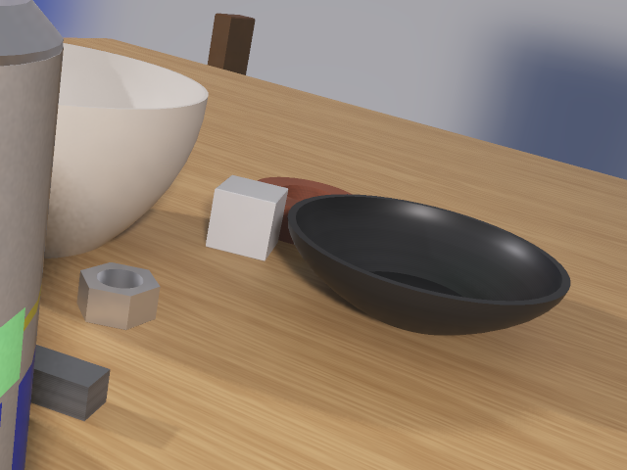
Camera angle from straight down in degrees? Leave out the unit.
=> 71
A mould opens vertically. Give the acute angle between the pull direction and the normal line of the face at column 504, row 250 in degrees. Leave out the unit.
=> 57
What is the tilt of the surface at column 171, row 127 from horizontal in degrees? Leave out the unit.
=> 87
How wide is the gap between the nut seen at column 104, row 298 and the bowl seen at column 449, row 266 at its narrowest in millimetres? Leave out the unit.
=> 60
